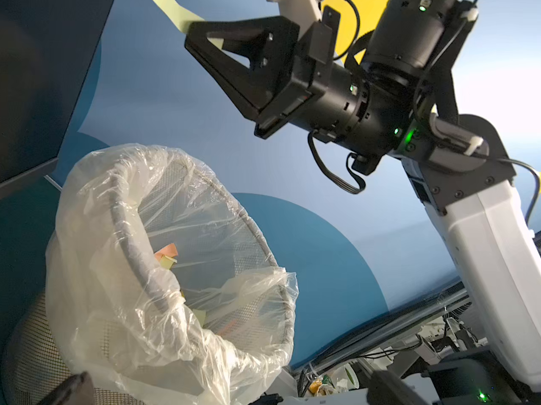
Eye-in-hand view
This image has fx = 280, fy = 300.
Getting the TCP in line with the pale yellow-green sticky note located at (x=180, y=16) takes 0.042 m to the left and 0.113 m up.
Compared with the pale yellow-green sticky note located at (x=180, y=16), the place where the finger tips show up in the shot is lower.
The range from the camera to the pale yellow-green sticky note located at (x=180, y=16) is 0.223 m.
